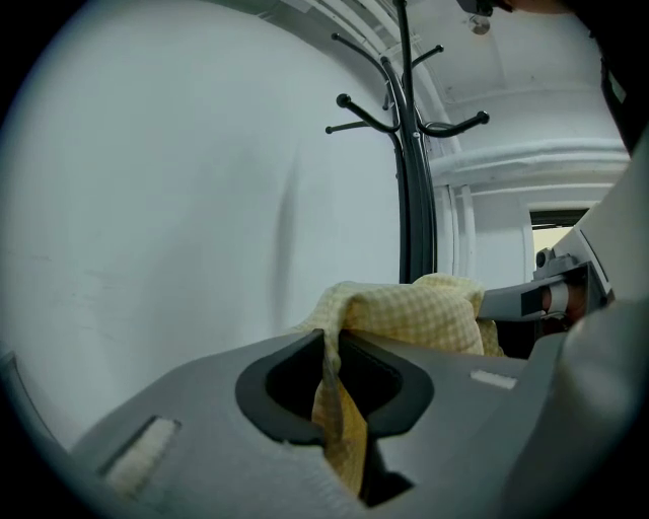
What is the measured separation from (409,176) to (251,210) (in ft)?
1.368

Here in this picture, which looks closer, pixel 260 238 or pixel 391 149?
pixel 260 238

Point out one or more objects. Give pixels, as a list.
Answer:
- fabric (340, 427)

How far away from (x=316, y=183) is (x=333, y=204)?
112 millimetres

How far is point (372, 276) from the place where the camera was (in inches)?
32.88

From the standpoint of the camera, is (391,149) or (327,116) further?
(391,149)

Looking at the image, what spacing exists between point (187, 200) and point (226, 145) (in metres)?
0.211

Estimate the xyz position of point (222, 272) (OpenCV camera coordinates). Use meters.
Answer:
(-0.278, 0.044, 0.372)

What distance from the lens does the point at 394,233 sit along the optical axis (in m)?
1.030

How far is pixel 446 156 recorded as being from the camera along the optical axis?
935mm

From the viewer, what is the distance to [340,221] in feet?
2.206

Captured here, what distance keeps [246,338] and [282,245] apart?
0.311 m

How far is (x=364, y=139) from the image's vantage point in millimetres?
845

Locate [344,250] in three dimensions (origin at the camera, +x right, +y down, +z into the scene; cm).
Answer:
(8.7, -2.3, 68.5)

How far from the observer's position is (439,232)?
136.2 cm

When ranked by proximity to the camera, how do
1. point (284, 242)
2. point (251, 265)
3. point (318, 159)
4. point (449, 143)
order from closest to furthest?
point (251, 265) < point (284, 242) < point (318, 159) < point (449, 143)

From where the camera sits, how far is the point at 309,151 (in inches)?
22.49

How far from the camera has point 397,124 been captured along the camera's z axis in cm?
19.4
